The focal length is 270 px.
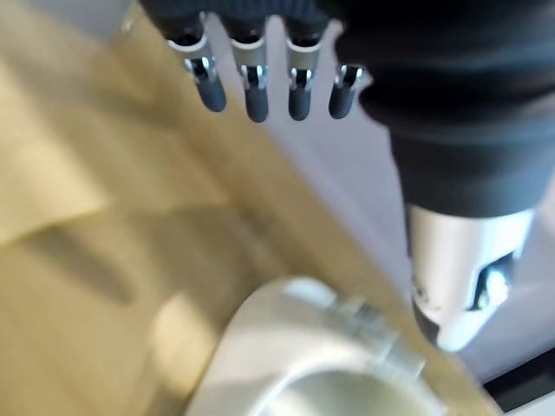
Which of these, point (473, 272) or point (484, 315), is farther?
point (484, 315)

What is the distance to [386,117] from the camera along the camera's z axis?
6.4cm

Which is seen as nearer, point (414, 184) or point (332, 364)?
point (414, 184)

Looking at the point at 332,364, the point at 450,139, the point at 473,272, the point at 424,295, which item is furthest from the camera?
the point at 332,364

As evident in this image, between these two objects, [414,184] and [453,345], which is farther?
[453,345]

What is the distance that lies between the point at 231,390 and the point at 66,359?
8.7 centimetres

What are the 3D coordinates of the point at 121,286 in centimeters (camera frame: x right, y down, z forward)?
(-10.6, 4.2, 18.0)

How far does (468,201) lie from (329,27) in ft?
1.533

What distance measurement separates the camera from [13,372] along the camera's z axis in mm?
125

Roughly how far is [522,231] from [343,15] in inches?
3.00

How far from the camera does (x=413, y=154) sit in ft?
0.224

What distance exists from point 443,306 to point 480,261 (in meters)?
0.035

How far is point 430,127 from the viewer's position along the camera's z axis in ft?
0.197

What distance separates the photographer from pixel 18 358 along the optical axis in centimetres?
12.9

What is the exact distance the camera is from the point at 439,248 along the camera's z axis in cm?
8.7

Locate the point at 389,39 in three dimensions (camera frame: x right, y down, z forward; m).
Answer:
(0.023, -0.039, 0.057)

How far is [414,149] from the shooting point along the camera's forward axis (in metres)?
0.067

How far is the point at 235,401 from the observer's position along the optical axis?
139 mm

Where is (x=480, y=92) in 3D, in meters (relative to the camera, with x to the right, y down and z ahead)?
(0.043, -0.028, 0.058)

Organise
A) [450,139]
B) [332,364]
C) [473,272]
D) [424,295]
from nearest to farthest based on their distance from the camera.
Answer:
[450,139], [473,272], [424,295], [332,364]

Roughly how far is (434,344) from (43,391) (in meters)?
0.198

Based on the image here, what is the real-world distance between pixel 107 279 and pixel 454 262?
0.192 meters

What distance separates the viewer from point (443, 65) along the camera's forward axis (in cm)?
5.6
